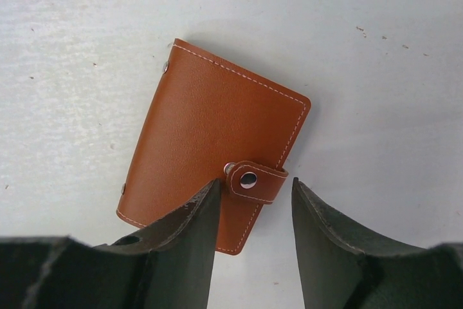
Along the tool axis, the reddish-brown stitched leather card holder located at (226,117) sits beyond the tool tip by 1.0 in.
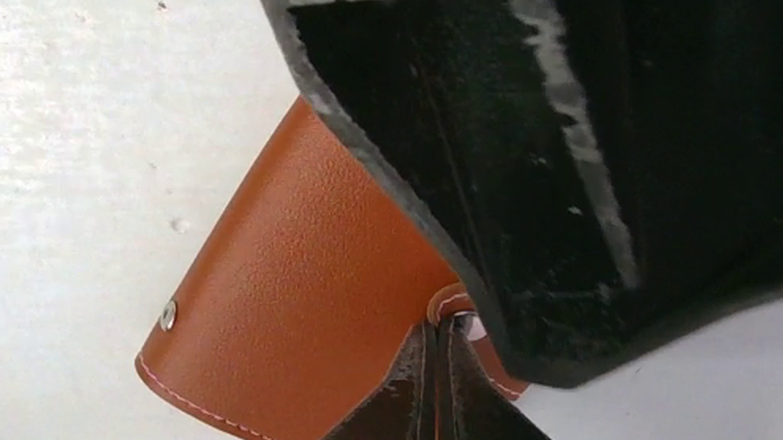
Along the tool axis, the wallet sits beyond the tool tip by 0.4 in.
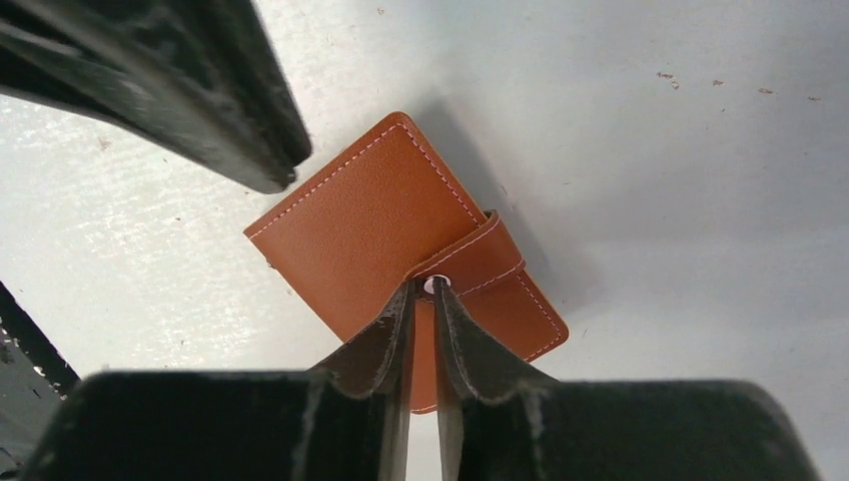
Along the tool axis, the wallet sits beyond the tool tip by 0.6 in.
